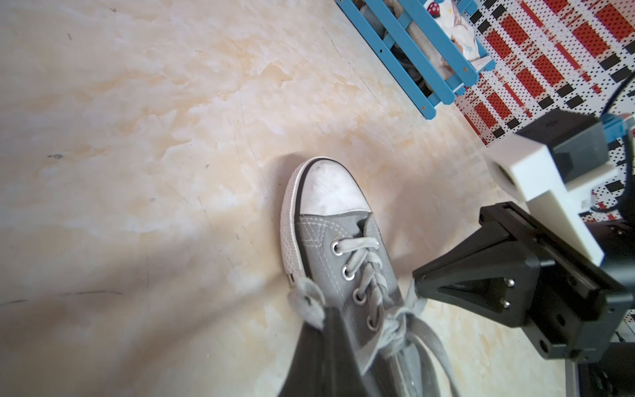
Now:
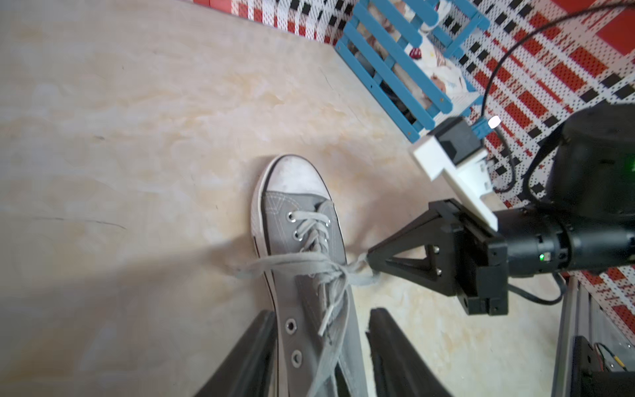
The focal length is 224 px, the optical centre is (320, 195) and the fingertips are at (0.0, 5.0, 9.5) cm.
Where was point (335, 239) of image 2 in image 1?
[386, 263]
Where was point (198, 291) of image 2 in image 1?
[234, 360]
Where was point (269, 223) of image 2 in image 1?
[311, 260]
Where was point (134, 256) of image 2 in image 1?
[143, 331]
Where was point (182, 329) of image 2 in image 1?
out of view
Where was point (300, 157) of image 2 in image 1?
[331, 161]
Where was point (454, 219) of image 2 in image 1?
[533, 243]
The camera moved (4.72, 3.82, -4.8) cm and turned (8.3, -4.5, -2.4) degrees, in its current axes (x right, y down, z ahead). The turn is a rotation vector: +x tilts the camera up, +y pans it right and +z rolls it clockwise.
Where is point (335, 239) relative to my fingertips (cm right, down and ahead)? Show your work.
Match in image 1: (386, 263)
Lens distortion: small
Corrected for the turn = (386, 263) rotated by (-8.3, 4.5, 2.4) degrees = (406, 306)
Disparity in x = 406 - 335 = 71 px
Pixels from centre = 406 - 320 = 86 px
Depth = (focal length * move right - pixels from centre * move ahead) / disparity = (224 * 4.72 - 86 * (-4.8)) / 71 = (1057.28 - (-412.8)) / 71 = 1470.08 / 71 = 20.7 cm
Right of the camera ~ 1.4 cm
Down from the camera ~ 3.8 cm
Offset = (right, down, depth) - fingertips = (1.4, 3.8, 20.7) - (0.0, 5.0, 9.5) = (1.4, -1.2, 11.2) cm
Between the fingers? no
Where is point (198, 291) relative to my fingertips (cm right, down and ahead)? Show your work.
Match in image 1: (234, 360)
Lens distortion: small
Corrected for the turn = (234, 360) rotated by (-8.3, 4.5, 2.4) degrees = (236, 406)
Disparity in y = 406 - 291 = 115 px
Pixels from centre = 406 - 195 = 211 px
Depth = (focal length * move down - pixels from centre * move ahead) / disparity = (224 * 3.82 - 211 * (-4.8)) / 115 = (855.68 - (-1012.8)) / 115 = 1868.48 / 115 = 16.2 cm
Right of the camera ~ -8.9 cm
Down from the camera ~ 6.6 cm
Offset = (right, down, depth) - fingertips = (-8.9, 6.6, 16.2) - (0.0, 5.0, 9.5) = (-8.9, 1.6, 6.7) cm
Between the fingers? no
